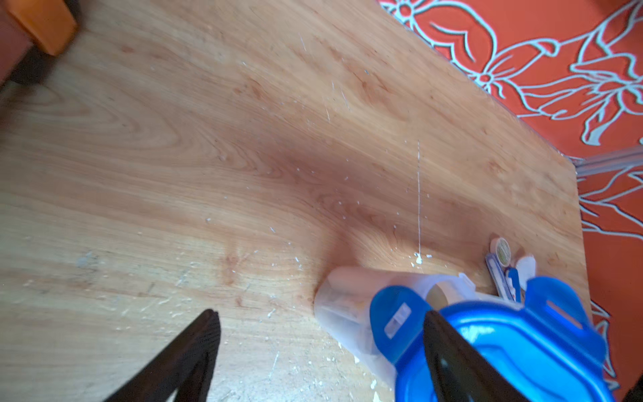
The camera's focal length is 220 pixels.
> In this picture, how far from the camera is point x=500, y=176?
Around 44.7 centimetres
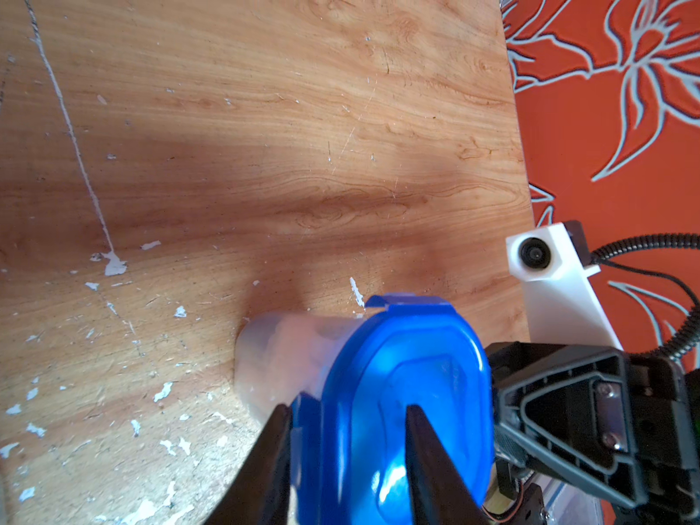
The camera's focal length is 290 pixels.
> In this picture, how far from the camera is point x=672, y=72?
Around 39.3 centimetres
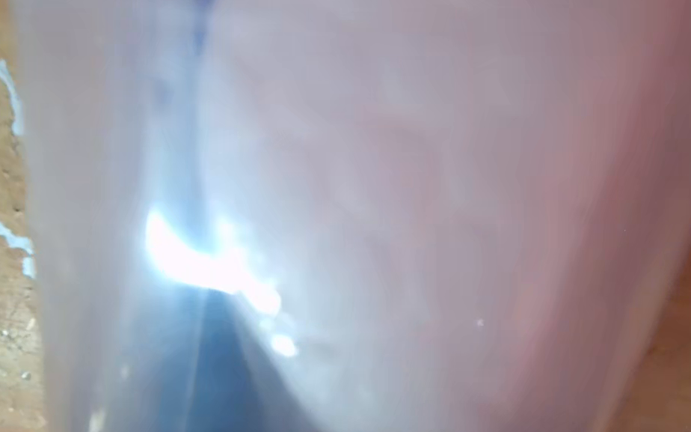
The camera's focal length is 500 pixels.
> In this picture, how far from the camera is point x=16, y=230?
Around 11.1 centimetres
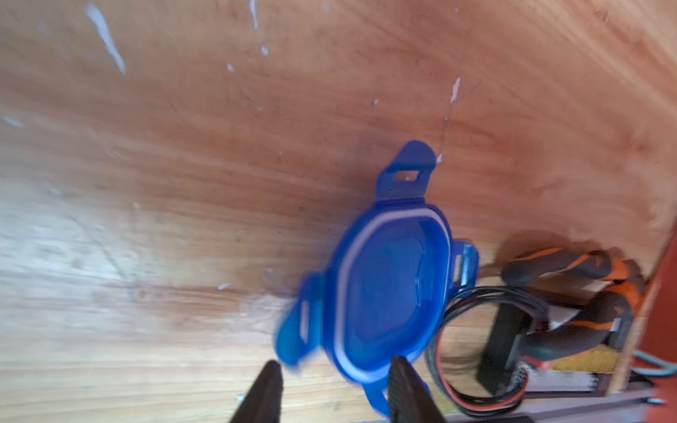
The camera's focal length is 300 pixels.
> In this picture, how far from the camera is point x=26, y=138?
Around 9.5 centimetres
